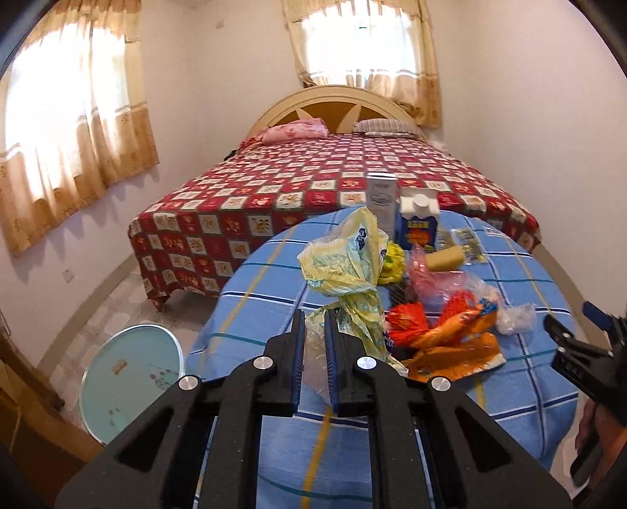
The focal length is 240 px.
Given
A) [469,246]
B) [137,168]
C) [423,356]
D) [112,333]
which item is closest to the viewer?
[423,356]

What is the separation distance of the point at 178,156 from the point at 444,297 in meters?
2.649

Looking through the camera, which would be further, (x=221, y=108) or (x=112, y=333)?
(x=221, y=108)

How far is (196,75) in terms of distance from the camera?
201.9cm

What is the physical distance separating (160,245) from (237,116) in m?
2.161

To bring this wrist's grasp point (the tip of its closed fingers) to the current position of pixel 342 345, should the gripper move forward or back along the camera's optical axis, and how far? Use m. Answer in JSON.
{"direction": "back", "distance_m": 0.041}

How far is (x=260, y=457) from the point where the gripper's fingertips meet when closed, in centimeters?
15.5

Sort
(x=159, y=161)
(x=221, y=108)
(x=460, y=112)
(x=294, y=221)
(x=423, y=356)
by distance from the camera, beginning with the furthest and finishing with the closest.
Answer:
1. (x=221, y=108)
2. (x=460, y=112)
3. (x=159, y=161)
4. (x=294, y=221)
5. (x=423, y=356)

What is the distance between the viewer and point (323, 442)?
0.553 ft

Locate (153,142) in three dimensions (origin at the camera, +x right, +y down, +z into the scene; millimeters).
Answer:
(-1417, -1015, 1610)

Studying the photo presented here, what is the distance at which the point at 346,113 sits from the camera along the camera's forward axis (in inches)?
86.17

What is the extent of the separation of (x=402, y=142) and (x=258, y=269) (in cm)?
179.6

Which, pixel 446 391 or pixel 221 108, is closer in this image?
pixel 446 391

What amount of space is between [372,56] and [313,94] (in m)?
0.797

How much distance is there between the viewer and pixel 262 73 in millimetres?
2063

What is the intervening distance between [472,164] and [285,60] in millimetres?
2395

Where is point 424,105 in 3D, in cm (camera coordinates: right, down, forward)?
(116.4, -160.5, 198.5)

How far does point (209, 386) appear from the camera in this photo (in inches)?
2.71

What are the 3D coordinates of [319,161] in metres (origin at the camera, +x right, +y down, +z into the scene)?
(0.027, -0.488, 1.167)

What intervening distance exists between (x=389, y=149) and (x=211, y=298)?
1427 millimetres

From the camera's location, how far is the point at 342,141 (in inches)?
71.48

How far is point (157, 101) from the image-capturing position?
1.589 metres

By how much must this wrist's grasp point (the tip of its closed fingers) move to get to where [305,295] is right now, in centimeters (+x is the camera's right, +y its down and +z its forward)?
(-1.2, 2.0, 21.8)

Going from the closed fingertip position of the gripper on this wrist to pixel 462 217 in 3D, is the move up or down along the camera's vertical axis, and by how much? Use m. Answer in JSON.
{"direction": "up", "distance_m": 0.128}

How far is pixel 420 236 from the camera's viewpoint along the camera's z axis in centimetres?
41.3

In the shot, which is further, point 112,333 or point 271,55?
point 271,55

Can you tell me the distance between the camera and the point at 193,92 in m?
2.068
